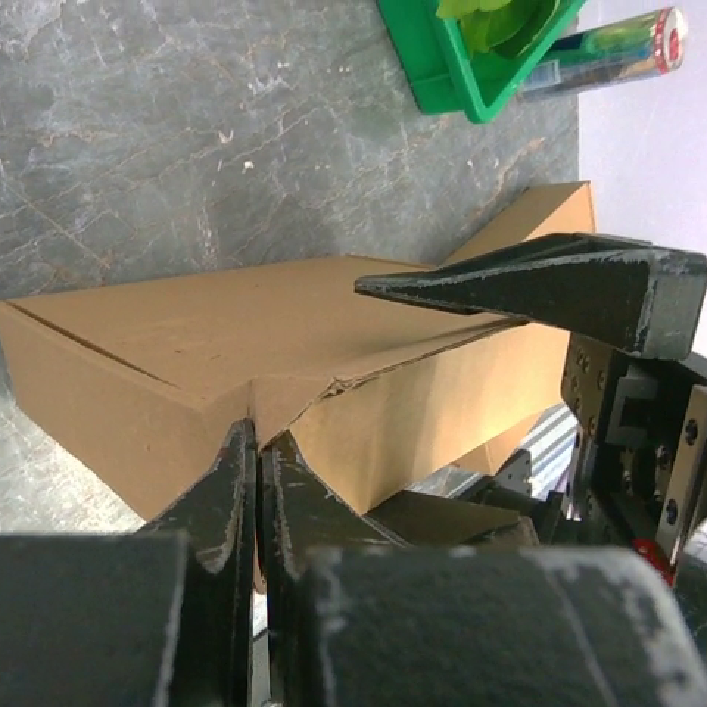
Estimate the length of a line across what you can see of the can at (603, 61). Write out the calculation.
Actual size ≈ 5.2 cm
Opposite edges: (594, 28), (610, 85)
Size in the image = √((610 - 594)² + (85 - 28)²) = 59 px
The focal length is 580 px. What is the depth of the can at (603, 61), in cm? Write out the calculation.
Depth = focal length · actual size / size in the image = 580 · 5.2 / 59 = 51.1 cm
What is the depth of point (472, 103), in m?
0.443
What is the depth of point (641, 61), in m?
0.496
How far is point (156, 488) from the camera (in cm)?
19.3
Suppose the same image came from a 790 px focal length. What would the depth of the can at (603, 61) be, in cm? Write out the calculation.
Depth = focal length · actual size / size in the image = 790 · 5.2 / 59 = 69.6 cm
